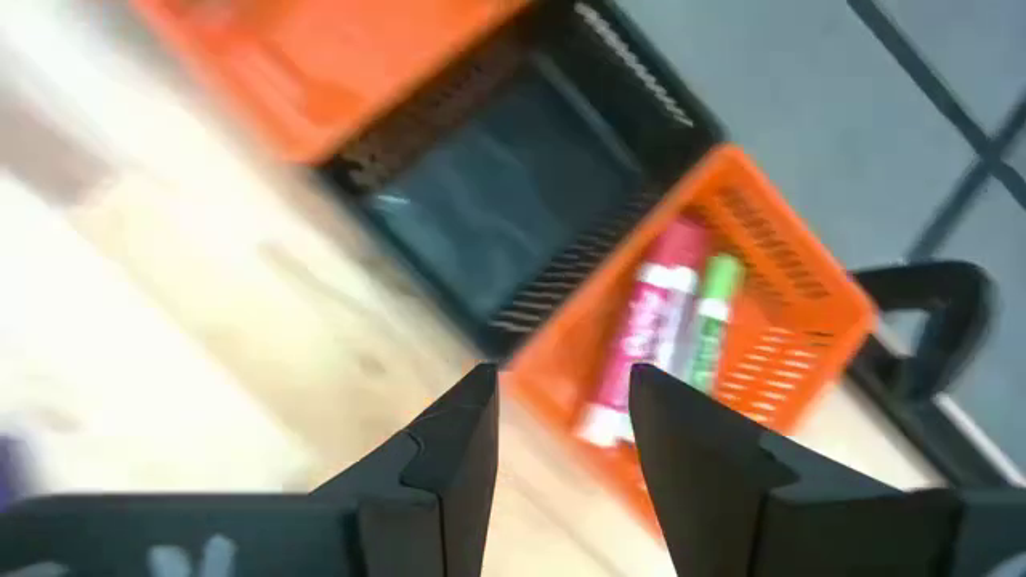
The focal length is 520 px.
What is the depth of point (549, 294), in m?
0.236
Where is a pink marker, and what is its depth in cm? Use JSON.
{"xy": [667, 278], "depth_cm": 25.6}
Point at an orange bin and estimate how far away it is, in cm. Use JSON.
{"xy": [803, 319], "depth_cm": 27.5}
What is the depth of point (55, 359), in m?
0.215
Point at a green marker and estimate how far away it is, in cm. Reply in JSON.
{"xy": [725, 271], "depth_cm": 27.1}
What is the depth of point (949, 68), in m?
1.526
